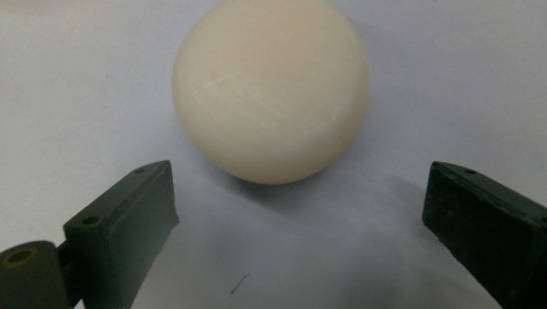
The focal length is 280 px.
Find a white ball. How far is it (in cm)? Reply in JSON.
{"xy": [270, 74], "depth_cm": 8.6}
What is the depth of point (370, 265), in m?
0.11
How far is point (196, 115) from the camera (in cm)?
8.7
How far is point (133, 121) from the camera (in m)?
0.13
